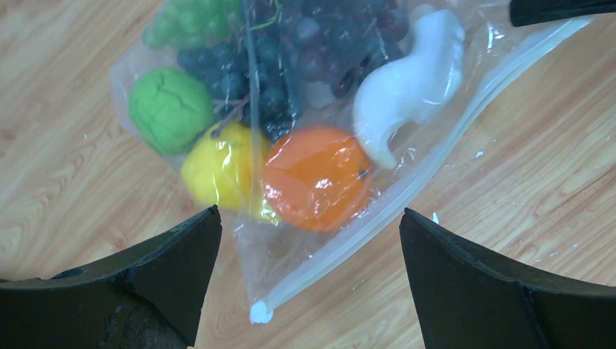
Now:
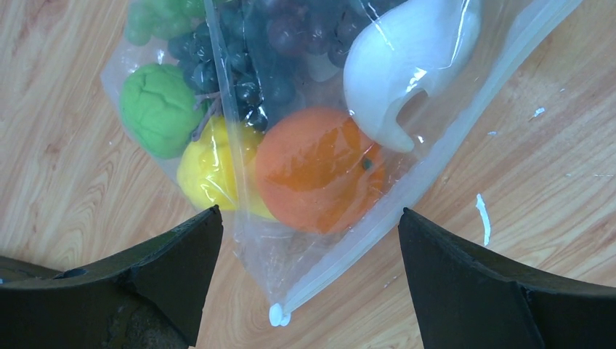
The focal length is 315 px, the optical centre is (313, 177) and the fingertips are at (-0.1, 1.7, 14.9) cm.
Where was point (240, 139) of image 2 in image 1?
[259, 141]
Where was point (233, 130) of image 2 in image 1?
[255, 132]
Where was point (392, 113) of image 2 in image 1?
[387, 135]
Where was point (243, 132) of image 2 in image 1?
[261, 136]
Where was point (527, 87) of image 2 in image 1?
[472, 135]
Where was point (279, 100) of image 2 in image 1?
[290, 115]
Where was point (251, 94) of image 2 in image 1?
[275, 106]
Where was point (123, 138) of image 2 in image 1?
[102, 133]
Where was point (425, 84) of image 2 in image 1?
[416, 116]
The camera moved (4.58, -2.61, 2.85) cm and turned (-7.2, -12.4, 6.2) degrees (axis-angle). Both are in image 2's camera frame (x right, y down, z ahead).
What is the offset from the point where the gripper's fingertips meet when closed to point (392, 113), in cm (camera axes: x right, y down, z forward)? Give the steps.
Match in image 1: (387, 135)
Lens distortion: small
Corrected for the turn = (387, 135) rotated by (7.2, 12.4, -6.2) degrees = (459, 76)
Parallax in x = 459 - 392 = 67 px
Pixels from centre = 459 - 313 = 146 px
Depth = (focal length × move right - pixels from centre × move ahead) / parallax = (315 × 4.58 - 146 × 2.85) / 67 = (1442.7 - 416.1) / 67 = 1026.6 / 67 = 15.3 cm
Right of the camera = (x - centre x) × depth / focal length = (392 - 313) × 15.3 / 315 = 3.8 cm
Down from the camera = (y - centre y) × depth / focal length = (113 - 177) × 15.3 / 315 = -3.1 cm
Offset = (right, down, depth) - fingertips = (3.8, -3.1, 15.3) - (-0.1, 1.7, 14.9) = (3.9, -4.8, 0.4) cm
Is that point where the fingertips would close? no
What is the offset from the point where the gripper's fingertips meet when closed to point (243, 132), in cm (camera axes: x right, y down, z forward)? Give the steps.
Match in image 1: (261, 136)
Lens distortion: small
Corrected for the turn = (261, 136) rotated by (7.2, 12.4, -6.2) degrees = (323, 98)
Parallax in x = 323 - 243 = 80 px
Pixels from centre = 323 - 313 = 10 px
Depth = (focal length × move right - pixels from centre × move ahead) / parallax = (315 × 4.58 - 10 × 2.85) / 80 = (1442.7 - 28.5) / 80 = 1414.2 / 80 = 17.7 cm
Right of the camera = (x - centre x) × depth / focal length = (243 - 313) × 17.7 / 315 = -3.9 cm
Down from the camera = (y - centre y) × depth / focal length = (132 - 177) × 17.7 / 315 = -2.5 cm
Offset = (right, down, depth) - fingertips = (-3.9, -2.5, 17.7) - (-0.1, 1.7, 14.9) = (-3.8, -4.2, 2.8) cm
Is that point where the fingertips would close? no
